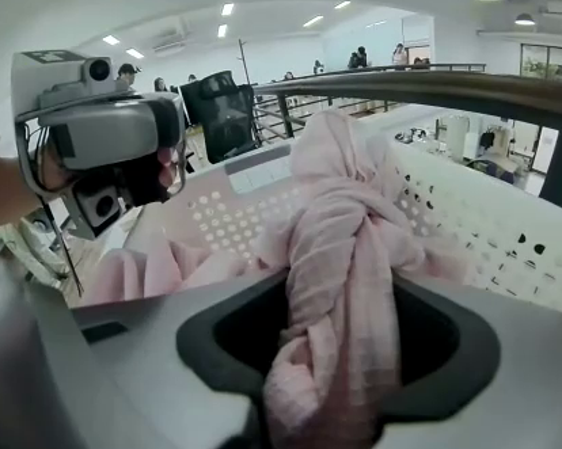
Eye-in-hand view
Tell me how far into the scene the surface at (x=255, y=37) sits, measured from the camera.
approx. 181.0 inches
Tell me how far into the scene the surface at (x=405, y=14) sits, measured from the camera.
approx. 100.9 inches
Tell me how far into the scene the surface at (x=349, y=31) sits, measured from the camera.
approx. 155.8 inches
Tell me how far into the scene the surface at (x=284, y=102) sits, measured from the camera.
approx. 47.1 inches
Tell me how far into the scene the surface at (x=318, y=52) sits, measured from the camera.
approx. 193.5 inches
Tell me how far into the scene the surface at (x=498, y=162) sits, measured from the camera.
approx. 152.9 inches
